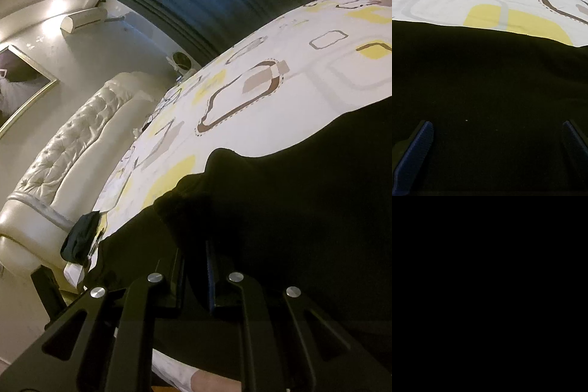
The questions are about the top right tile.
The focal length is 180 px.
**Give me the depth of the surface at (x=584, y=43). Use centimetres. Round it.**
31 centimetres

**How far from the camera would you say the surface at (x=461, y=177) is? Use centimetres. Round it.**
11 centimetres

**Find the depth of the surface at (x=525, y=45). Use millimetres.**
191 millimetres

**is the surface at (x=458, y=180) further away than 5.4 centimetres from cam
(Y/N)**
Y

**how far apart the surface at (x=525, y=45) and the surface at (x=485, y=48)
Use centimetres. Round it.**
5 centimetres

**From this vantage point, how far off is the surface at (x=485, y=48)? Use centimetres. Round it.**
17 centimetres

